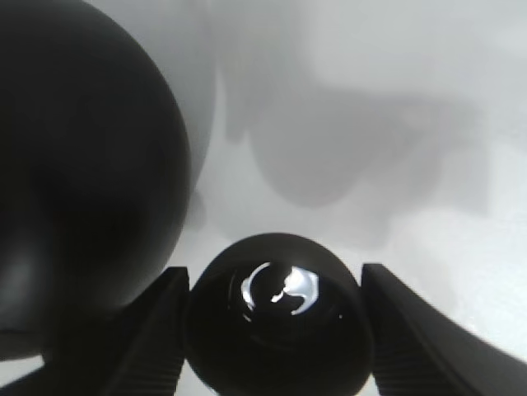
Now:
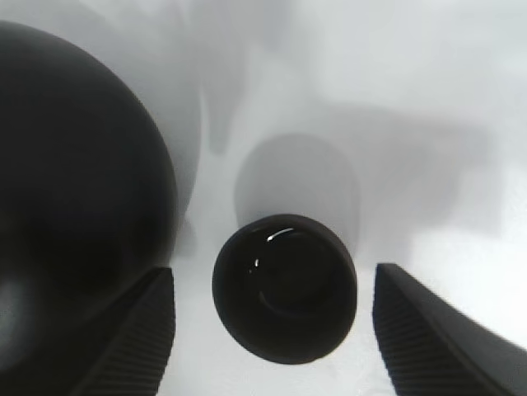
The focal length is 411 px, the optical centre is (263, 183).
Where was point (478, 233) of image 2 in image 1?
[482, 214]
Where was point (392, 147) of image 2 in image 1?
[404, 127]
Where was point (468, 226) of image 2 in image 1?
[473, 206]
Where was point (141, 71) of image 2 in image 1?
[156, 42]
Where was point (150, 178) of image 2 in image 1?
[169, 147]
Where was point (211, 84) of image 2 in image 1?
[227, 58]
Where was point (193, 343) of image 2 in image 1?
hidden
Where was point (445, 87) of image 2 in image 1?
[459, 70]
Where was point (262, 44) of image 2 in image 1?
[280, 20]
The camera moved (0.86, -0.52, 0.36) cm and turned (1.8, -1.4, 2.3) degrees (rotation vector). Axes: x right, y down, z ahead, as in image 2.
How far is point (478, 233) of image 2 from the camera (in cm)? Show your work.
Same point in image 1: (482, 214)
Lens distortion: small
With the camera's turn undone = (482, 214) rotated by (-1.8, 1.4, -2.3) degrees = (497, 218)
Shift in x = 497 − 478 = 19 px
Pixels from centre = 497 − 263 = 234 px
Depth = (focal length × move right − pixels from centre × move ahead) ÷ shift = (411 × 0.86 − 234 × 0.36) ÷ 19 = (353.46 − 84.24) ÷ 19 = 269.22 ÷ 19 = 14.2 cm
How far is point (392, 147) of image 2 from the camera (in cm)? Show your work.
Same point in image 1: (404, 127)
Lens distortion: small
With the camera's turn undone = (404, 127) rotated by (-1.8, 1.4, -2.3) degrees = (413, 134)
Shift in x = 413 − 392 = 21 px
Pixels from centre = 413 − 263 = 150 px
Depth = (focal length × move right − pixels from centre × move ahead) ÷ shift = (411 × 0.86 − 150 × 0.36) ÷ 21 = (353.46 − 54) ÷ 21 = 299.46 ÷ 21 = 14.3 cm
